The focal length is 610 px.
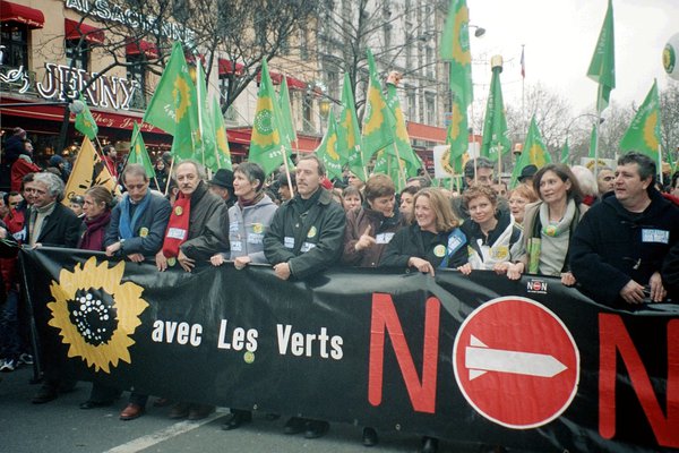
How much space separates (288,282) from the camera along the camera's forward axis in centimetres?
443

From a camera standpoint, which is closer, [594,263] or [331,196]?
[594,263]

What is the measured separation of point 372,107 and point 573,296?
16.7ft

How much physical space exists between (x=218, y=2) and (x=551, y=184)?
1342 centimetres

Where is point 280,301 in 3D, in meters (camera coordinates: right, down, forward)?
(-0.43, 0.54, 4.43)

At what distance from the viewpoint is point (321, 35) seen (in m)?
23.7

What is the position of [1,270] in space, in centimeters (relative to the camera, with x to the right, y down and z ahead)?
(-313, 40, 567)

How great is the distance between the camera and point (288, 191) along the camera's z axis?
22.5 ft

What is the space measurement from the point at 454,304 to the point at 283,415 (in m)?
1.45

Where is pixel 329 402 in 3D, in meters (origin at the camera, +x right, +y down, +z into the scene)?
(-0.07, 1.21, 4.21)

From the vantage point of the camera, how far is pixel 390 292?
163 inches

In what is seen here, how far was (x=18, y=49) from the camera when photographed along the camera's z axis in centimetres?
1875

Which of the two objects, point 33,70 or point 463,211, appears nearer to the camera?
point 463,211

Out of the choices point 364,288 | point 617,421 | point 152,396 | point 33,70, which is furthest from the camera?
point 33,70

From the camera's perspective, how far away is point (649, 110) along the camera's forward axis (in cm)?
965

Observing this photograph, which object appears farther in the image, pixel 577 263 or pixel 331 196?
pixel 331 196

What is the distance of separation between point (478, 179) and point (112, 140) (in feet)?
55.3

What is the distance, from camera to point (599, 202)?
3.90 meters

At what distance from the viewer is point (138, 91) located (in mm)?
21891

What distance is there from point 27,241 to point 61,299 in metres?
1.30

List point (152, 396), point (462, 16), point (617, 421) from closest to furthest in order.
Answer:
point (617, 421) → point (152, 396) → point (462, 16)

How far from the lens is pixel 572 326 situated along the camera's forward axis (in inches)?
147

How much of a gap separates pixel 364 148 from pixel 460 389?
4960mm
